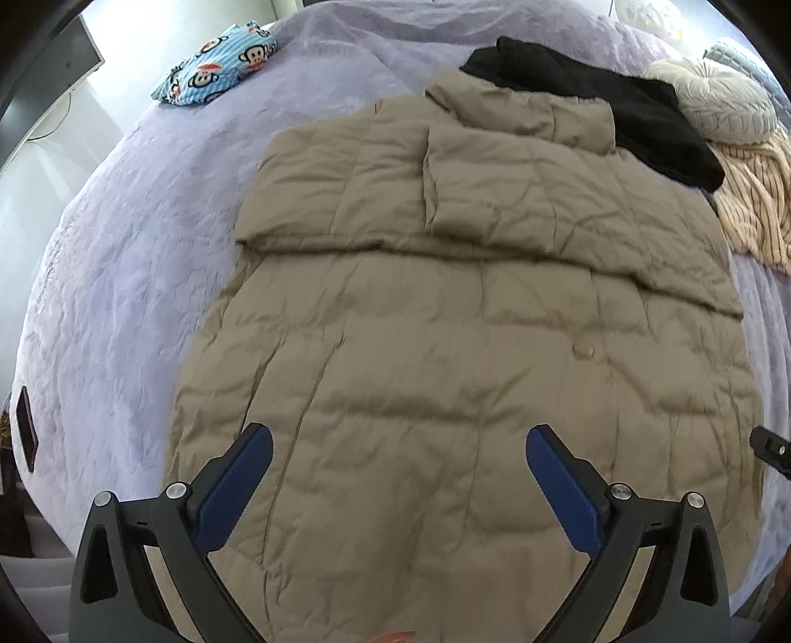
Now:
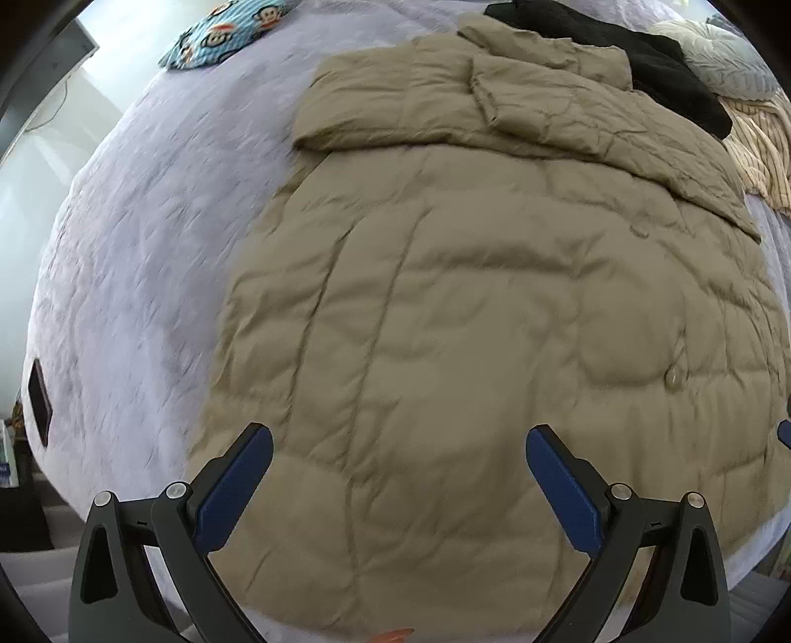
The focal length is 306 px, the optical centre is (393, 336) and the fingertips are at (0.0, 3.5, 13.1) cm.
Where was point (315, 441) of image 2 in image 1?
[241, 539]
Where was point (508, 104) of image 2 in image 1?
[451, 198]
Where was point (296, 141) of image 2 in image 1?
[237, 240]
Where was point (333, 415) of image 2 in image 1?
[253, 523]
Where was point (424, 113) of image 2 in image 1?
[357, 216]
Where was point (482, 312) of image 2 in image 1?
[375, 459]
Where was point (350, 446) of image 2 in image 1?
[264, 550]
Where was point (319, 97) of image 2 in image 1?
[260, 189]
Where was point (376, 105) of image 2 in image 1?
[311, 204]
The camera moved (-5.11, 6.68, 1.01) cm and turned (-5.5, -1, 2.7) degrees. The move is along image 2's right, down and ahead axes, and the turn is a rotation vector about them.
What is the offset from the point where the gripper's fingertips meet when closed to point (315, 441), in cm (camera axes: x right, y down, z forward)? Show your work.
Match in image 1: (241, 539)
Lens distortion: too large to triangulate
Depth by eye ≈ 15.3 cm
Right of the camera ≈ -4.2 cm
Down from the camera ≈ 5.6 cm
Offset = (right, down, depth) - fingertips = (-4.2, 5.6, 15.3) - (0.0, 3.5, 13.1) = (-4.2, 2.1, 2.2) cm
Between the fingers? no
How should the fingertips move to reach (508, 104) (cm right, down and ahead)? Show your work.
Match in image 1: (451, 198)
Lens distortion: too large to triangulate
Depth by eye ≈ 18.1 cm
Right of the camera ≈ 9.3 cm
Down from the camera ≈ -18.8 cm
Offset = (right, down, depth) - fingertips = (9.3, -18.8, 18.1) - (0.0, 3.5, 13.1) = (9.3, -22.3, 5.0) cm
Between the fingers? no
